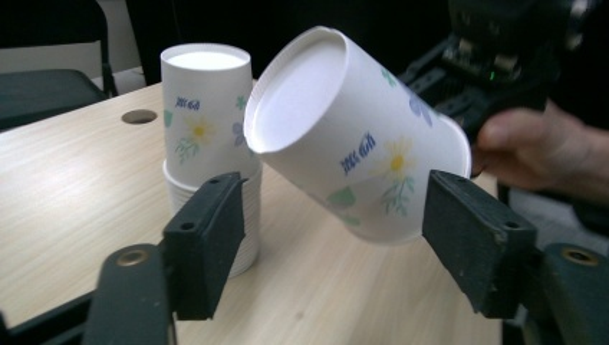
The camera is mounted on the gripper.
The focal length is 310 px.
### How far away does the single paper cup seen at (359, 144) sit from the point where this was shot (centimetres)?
Roughly 10.7 cm.

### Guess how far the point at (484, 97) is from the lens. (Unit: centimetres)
Depth: 17.0 cm.

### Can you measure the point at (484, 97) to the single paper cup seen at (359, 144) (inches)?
Somewhere around 4.2 in.

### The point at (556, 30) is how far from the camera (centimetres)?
15.4 cm from the camera.

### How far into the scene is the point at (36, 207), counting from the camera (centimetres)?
Close to 30.8 cm.

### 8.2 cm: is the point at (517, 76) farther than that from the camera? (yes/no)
Yes.

